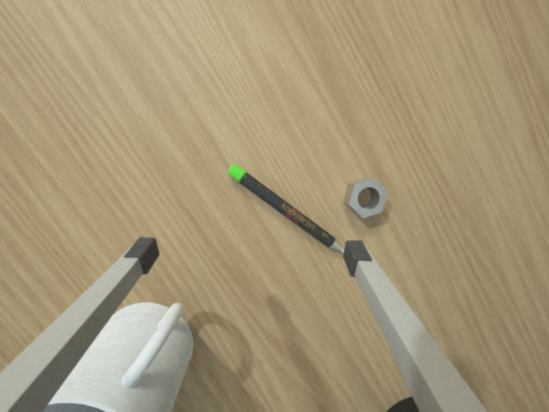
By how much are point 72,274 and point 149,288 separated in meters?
0.071

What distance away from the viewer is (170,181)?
219mm

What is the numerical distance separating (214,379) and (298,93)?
11.70 inches

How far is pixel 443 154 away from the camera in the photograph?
0.232 metres

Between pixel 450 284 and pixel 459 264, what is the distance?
2.3cm

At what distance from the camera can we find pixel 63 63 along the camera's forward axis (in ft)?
0.657

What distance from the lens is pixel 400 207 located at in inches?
9.33

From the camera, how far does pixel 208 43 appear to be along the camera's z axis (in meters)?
0.205

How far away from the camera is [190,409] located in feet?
0.831

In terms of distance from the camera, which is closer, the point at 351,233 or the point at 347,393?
the point at 351,233

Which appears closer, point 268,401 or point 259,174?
point 259,174

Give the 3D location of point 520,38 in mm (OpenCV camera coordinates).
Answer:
(227, -155, 222)

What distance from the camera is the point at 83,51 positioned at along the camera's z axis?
0.656ft

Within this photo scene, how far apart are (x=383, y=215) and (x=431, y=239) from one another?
0.059 meters

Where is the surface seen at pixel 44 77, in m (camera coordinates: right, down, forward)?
(-0.193, -0.108, 0.201)

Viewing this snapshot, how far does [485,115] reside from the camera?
0.753 feet
